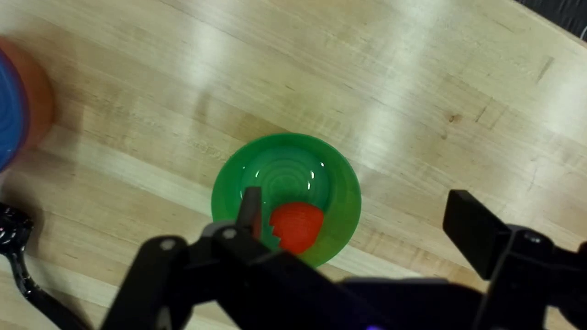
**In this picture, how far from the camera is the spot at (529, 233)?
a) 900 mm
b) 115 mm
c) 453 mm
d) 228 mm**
b) 115 mm

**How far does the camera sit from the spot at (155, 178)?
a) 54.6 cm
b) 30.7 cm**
b) 30.7 cm

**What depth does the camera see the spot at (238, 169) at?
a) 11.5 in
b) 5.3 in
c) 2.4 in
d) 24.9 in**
a) 11.5 in

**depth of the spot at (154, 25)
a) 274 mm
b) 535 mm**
a) 274 mm

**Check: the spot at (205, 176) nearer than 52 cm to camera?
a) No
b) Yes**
b) Yes

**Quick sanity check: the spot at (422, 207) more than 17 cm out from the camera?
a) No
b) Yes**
b) Yes

